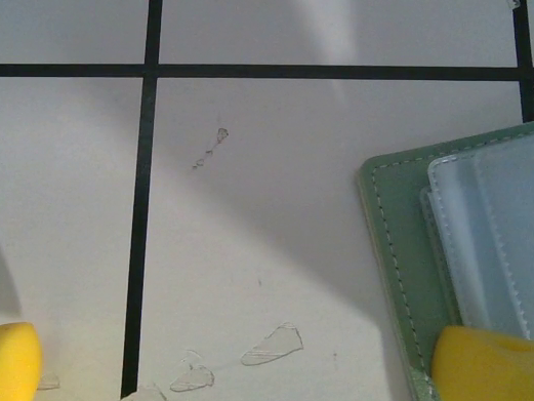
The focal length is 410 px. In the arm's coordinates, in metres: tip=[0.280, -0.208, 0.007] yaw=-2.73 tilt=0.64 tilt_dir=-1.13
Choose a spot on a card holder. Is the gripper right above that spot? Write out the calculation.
Card holder: at (397, 256)
Where the gripper would land: (239, 341)
Offset right in the picture ≈ 0.038 m
Offset up in the picture ≈ 0.020 m
Picture right, in the arm's axes = (cos(yaw), sin(yaw)) = (cos(-2.73), sin(-2.73)) = (-0.916, -0.400)
Picture up, in the arm's axes = (-sin(yaw), cos(yaw)) = (0.400, -0.916)
Move = offset right * picture right + offset up * picture up = 0.038 * (-0.916, -0.400) + 0.020 * (0.400, -0.916) = (-0.027, -0.034) m
New position = tip + move = (0.280, -0.208) + (-0.027, -0.034) = (0.253, -0.242) m
Length of the move = sqrt((-0.027)^2 + (-0.034)^2) = 0.043 m
Lined up (within 0.02 m)? 0.043 >= 0.02, so no
